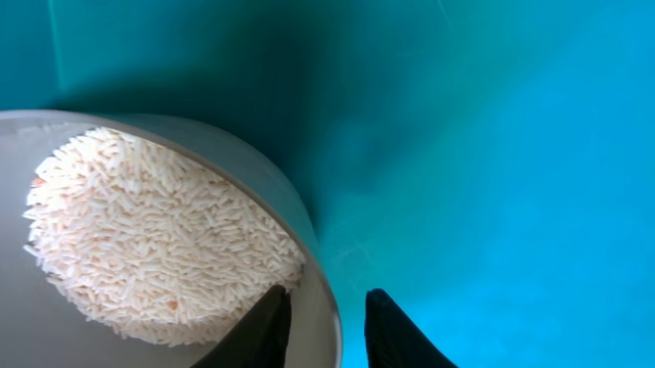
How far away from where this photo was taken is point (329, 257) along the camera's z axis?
0.137 meters

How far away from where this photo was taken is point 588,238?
0.423 ft

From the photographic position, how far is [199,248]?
11.4cm

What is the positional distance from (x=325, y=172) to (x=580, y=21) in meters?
0.091

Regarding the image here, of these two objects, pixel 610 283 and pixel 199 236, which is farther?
pixel 610 283

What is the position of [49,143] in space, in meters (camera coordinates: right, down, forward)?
(-0.083, -0.012, 0.098)

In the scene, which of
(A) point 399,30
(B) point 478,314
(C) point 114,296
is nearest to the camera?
(A) point 399,30

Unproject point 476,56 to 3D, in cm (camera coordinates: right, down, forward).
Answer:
(4.6, -4.0, 10.3)

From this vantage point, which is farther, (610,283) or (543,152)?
(610,283)

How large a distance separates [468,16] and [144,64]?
0.335 ft

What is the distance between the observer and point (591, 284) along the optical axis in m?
0.138

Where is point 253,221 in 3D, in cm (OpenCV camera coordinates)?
(-2.5, 1.2, 11.1)

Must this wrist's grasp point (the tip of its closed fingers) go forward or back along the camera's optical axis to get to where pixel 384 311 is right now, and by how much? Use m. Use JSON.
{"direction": "back", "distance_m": 0.019}

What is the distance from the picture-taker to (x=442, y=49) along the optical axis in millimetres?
102

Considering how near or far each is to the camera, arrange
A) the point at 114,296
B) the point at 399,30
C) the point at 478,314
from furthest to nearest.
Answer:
the point at 478,314, the point at 114,296, the point at 399,30

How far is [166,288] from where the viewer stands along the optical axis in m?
0.121

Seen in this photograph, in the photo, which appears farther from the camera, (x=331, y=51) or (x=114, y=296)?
(x=114, y=296)

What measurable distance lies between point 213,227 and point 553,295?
14.2 cm

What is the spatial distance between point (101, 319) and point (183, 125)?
8.8 centimetres

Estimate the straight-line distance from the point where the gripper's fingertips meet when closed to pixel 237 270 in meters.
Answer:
0.039

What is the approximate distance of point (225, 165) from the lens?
8.0cm

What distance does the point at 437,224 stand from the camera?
0.128m

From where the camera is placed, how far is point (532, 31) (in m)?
0.099

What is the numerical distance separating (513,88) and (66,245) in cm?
15.9

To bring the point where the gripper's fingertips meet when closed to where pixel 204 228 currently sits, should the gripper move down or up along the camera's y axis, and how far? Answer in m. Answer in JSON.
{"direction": "up", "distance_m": 0.019}

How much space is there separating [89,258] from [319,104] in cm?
9.7

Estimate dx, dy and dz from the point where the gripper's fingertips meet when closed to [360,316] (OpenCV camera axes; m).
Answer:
(0.015, 0.026, 0.055)
